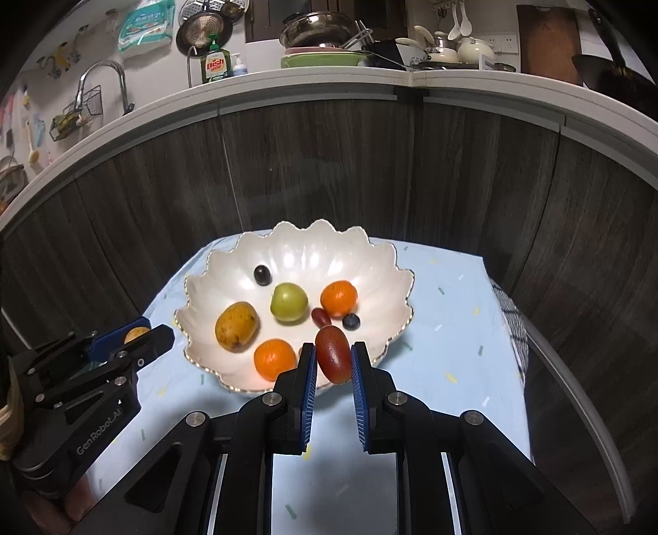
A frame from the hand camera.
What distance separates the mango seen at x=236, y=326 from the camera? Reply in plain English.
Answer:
Relative to the camera, the mango seen at x=236, y=326 sits at a depth of 27.2 centimeters.
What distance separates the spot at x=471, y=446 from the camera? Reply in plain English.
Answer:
Relative to the camera, the spot at x=471, y=446 sits at a depth of 5.0 centimeters.
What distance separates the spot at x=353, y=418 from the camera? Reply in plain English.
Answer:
Relative to the camera, the spot at x=353, y=418 sits at a depth of 22.5 centimeters.
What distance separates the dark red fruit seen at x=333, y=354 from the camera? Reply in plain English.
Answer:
Relative to the camera, the dark red fruit seen at x=333, y=354 sits at a depth of 11.1 centimeters.
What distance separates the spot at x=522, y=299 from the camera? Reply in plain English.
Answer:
Relative to the camera, the spot at x=522, y=299 sits at a depth of 35.1 centimeters.
